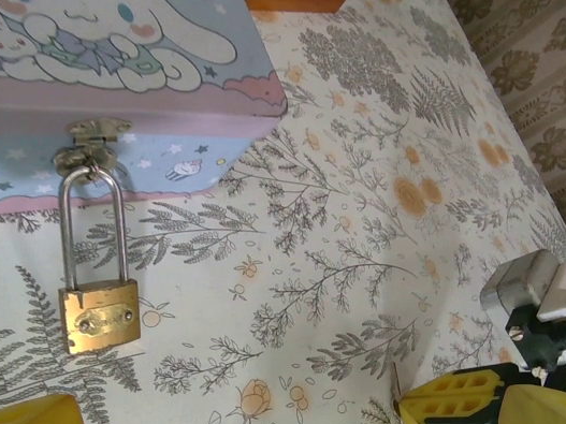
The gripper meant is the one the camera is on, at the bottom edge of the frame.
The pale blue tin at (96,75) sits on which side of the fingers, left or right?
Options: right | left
left
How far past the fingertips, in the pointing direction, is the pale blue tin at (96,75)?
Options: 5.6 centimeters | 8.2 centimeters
8.2 centimeters
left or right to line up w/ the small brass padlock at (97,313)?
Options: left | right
left
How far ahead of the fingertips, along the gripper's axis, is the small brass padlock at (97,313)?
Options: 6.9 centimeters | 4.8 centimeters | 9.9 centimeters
6.9 centimeters
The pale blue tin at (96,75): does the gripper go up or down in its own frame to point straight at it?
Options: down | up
up
